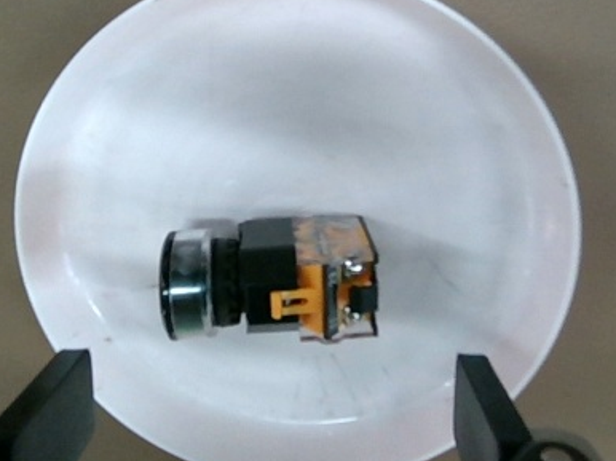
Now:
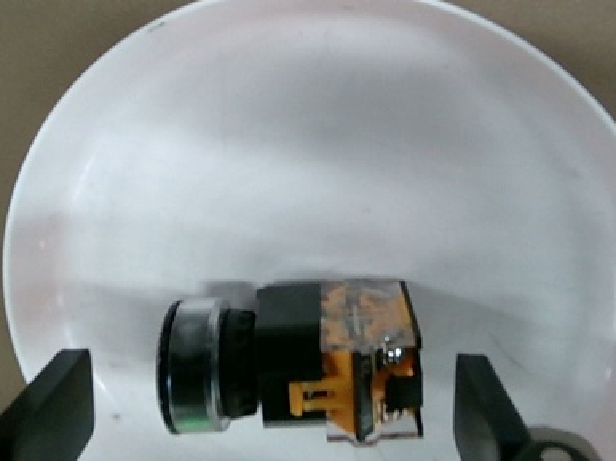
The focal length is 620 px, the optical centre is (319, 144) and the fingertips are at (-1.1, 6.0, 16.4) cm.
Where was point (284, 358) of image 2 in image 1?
[266, 271]
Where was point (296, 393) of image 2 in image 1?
[276, 300]
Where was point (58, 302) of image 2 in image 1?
[60, 237]
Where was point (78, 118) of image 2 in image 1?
[86, 75]
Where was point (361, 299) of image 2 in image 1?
[327, 229]
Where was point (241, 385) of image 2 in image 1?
[230, 297]
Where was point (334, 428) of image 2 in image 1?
[306, 330]
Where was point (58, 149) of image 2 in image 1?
[66, 103]
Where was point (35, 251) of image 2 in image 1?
[41, 192]
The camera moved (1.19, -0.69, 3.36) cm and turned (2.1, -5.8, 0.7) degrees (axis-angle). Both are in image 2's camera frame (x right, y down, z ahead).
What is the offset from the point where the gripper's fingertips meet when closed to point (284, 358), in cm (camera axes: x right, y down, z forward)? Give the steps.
Same point in image 1: (266, 271)
Lens distortion: small
With the camera's turn undone = (266, 271) rotated by (-2.1, 5.8, -0.7) degrees = (330, 295)
Shift in y = 295 - 358 = -63 px
Pixels from centre = 295 - 144 = 151 px
Depth = (focal length * move down - pixels from centre * move ahead) / shift = (620 * (-0.69) - 151 * 3.36) / (-63) = (-427.8 - 507.36) / (-63) = -935.16 / (-63) = 14.8 cm
Right of the camera = (x - centre x) * depth / focal length = (284 - 319) * 14.8 / 620 = -0.8 cm
Down from the camera = (y - centre y) * depth / focal length = (358 - 144) * 14.8 / 620 = 5.1 cm
From the fingertips = (right, down, depth) - fingertips = (-0.8, 5.1, 14.8) - (-1.1, 6.0, 16.4) = (0.3, -0.9, -1.6) cm
Between the fingers? maybe
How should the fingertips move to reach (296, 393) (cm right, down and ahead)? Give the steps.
Same point in image 1: (276, 300)
Lens distortion: small
With the camera's turn undone = (276, 300) rotated by (-2.1, 5.8, -0.7) degrees = (341, 324)
Shift in y = 324 - 393 = -69 px
Pixels from centre = 324 - 144 = 180 px
Depth = (focal length * move down - pixels from centre * move ahead) / shift = (620 * (-0.69) - 180 * 3.36) / (-69) = (-427.8 - 604.8) / (-69) = -1032.6 / (-69) = 15.0 cm
Right of the camera = (x - centre x) * depth / focal length = (296 - 319) * 15.0 / 620 = -0.6 cm
Down from the camera = (y - centre y) * depth / focal length = (393 - 144) * 15.0 / 620 = 6.0 cm
From the fingertips = (right, down, depth) - fingertips = (-0.6, 6.0, 15.0) - (-1.1, 6.0, 16.4) = (0.5, 0.0, -1.4) cm
Between the fingers? yes
